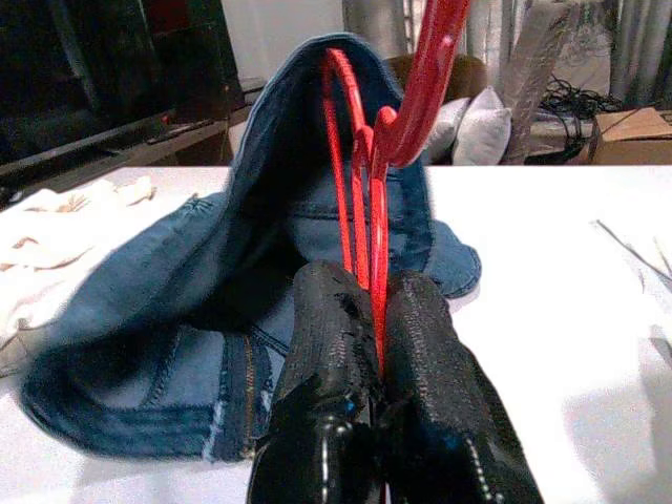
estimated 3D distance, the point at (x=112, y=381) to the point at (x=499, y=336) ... 26.9 cm
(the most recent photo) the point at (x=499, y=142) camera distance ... 119.6 cm
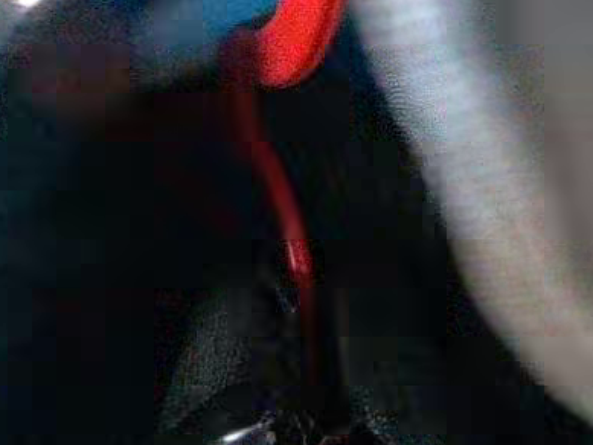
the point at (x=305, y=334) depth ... 6.6 cm
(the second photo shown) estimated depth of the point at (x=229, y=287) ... 7.1 cm
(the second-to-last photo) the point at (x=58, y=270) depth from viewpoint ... 43.0 cm
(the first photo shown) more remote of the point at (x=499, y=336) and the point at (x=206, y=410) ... The point at (x=499, y=336)
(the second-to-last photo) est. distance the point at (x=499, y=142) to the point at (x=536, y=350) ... 102.8 cm
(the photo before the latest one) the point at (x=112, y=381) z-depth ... 27.2 cm
